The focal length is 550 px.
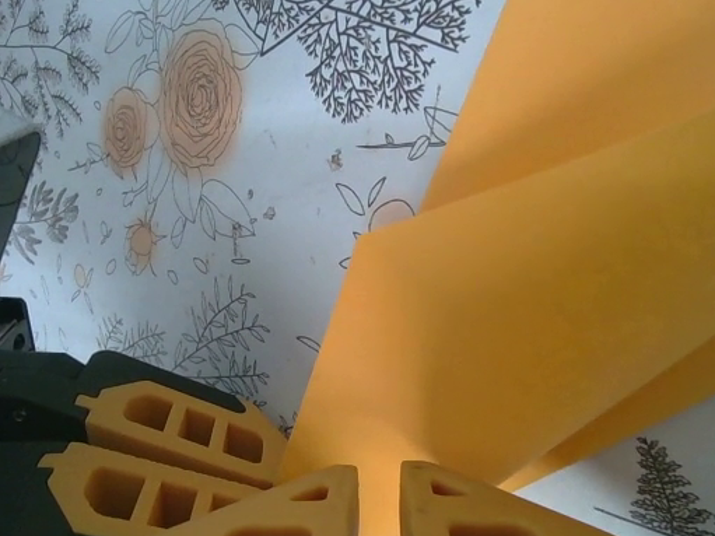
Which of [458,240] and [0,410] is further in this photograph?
[0,410]

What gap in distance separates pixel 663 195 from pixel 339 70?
0.264 feet

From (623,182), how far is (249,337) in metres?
0.110

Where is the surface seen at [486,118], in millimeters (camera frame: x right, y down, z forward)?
(23, -27, 99)

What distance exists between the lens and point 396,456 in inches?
4.09

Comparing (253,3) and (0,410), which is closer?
(0,410)

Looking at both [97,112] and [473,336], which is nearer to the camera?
[473,336]

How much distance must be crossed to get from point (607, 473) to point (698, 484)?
14 millimetres

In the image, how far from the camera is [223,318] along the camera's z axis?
0.161m

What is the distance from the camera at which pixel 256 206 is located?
5.83 inches

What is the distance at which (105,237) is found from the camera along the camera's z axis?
20.3cm

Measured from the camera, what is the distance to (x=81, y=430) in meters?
0.118

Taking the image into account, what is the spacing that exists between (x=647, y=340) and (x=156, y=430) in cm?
10.2

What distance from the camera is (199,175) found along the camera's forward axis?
16.3 cm

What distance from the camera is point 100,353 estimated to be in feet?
0.455

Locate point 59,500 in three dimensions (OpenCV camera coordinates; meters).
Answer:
(-0.054, 0.042, 0.100)

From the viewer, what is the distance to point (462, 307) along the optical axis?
86 mm
